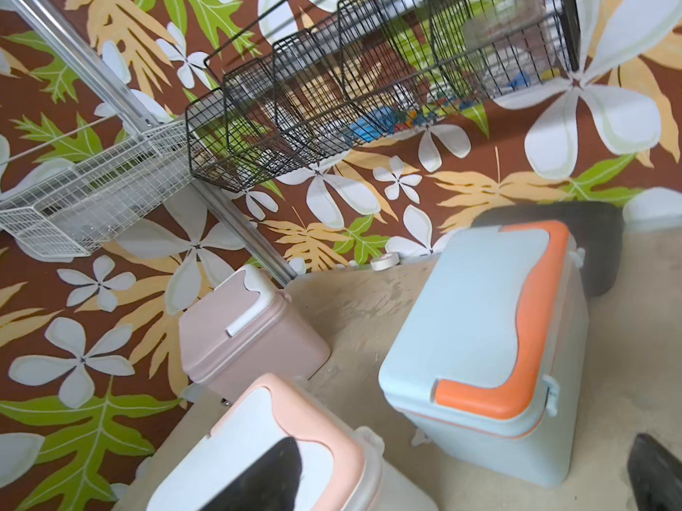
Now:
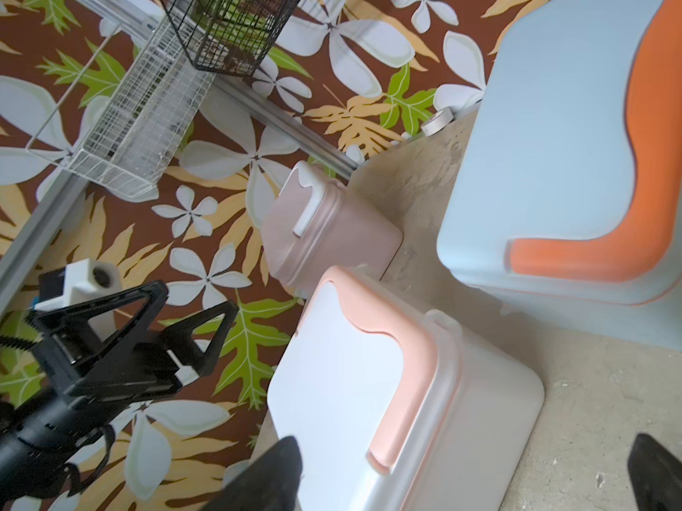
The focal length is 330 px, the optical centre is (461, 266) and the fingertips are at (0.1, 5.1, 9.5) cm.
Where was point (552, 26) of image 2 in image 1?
[481, 247]
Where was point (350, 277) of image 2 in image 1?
[288, 386]
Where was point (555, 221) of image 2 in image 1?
[468, 371]
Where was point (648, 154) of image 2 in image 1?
[524, 343]
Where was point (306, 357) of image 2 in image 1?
[220, 460]
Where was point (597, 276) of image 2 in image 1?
[488, 413]
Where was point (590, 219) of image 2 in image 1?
[488, 374]
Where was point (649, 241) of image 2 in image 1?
[520, 396]
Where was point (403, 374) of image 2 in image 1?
[330, 481]
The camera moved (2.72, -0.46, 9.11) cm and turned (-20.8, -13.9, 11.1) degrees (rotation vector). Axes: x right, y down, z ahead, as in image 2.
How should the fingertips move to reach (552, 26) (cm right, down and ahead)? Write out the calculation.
Same point in image 1: (481, 247)
Lens distortion: small, but non-square pixels can throw off triangulation
Estimated depth ≈ 23.8 cm
Right of the camera ≈ 6.6 cm
Down from the camera ≈ -16.2 cm
Offset = (right, down, depth) - fingertips = (6.6, -16.2, 23.8) - (0.1, 5.1, 9.5) = (6.5, -21.3, 14.3) cm
Between the fingers? no
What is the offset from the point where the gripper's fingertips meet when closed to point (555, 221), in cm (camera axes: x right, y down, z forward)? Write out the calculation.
Same point in image 1: (468, 371)
Lens distortion: small, but non-square pixels can throw off triangulation
Estimated depth ≈ 17.5 cm
Right of the camera = (x - centre x) × depth / focal length = (555 - 461) × 17.5 / 330 = 5.0 cm
Down from the camera = (y - centre y) × depth / focal length = (221 - 266) × 17.5 / 330 = -2.4 cm
Offset = (right, down, depth) - fingertips = (5.0, -2.4, 17.5) - (0.1, 5.1, 9.5) = (4.9, -7.5, 8.0) cm
Between the fingers? no
